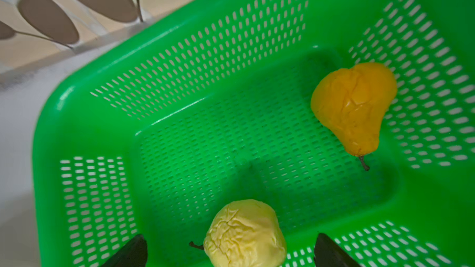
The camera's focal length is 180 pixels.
1. hmm, the pale cream-yellow pear... left of my hand or right?
right
2. What's the approach distance from the fingertips to the pale cream-yellow pear? [m] Round it. Number only.
0.04
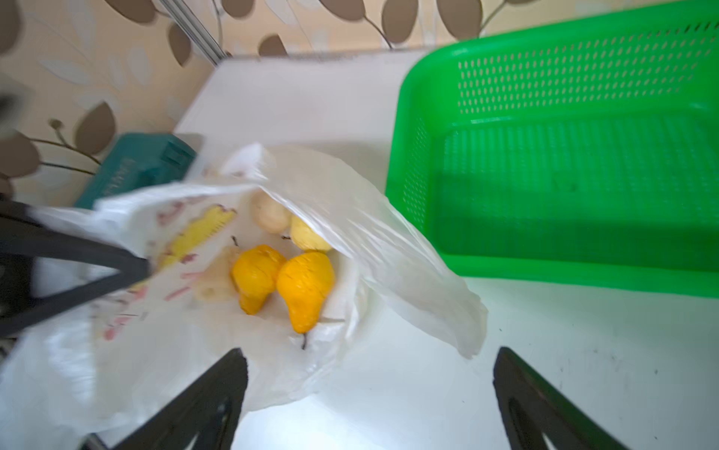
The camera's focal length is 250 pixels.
3. hmm, the green basket @ (545, 58)... left of my hand or right?
right
4. What's the approach distance from the fingertips to the green basket @ (545, 58)? [m] Round it. Number only.
0.28
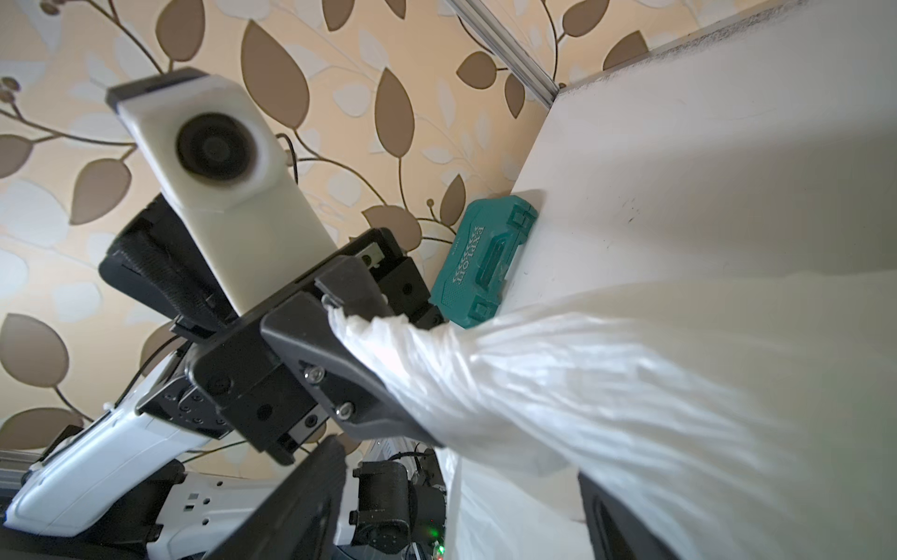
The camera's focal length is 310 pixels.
5. hmm, the bag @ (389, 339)... left of my hand or right?
left
